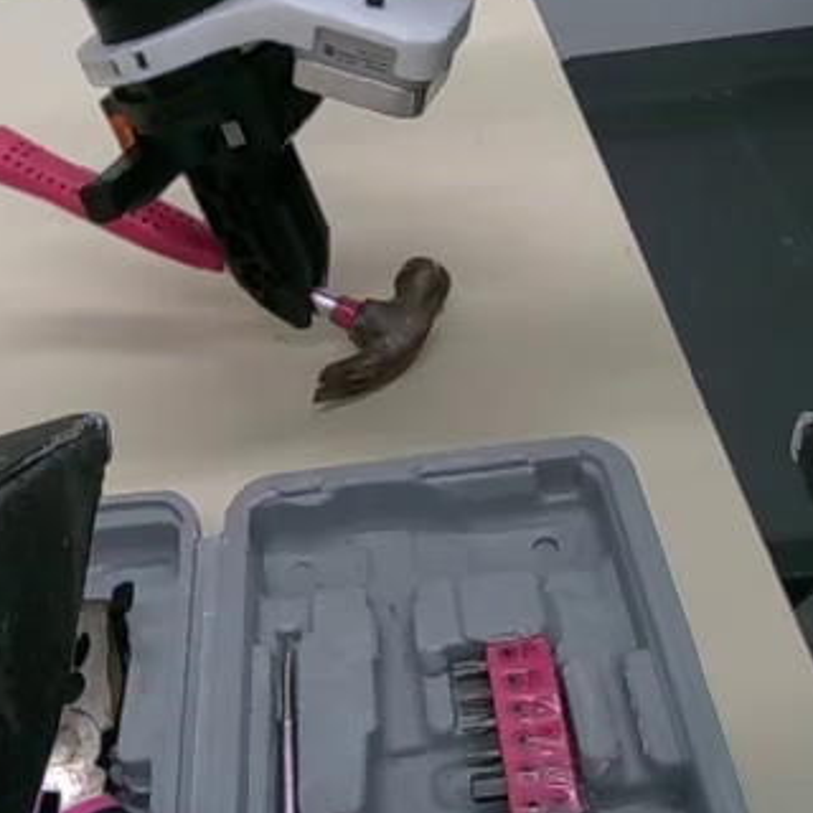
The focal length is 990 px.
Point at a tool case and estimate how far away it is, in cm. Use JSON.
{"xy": [412, 562], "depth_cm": 28.0}
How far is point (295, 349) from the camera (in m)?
0.36
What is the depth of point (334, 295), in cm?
34.3
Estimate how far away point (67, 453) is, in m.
0.09
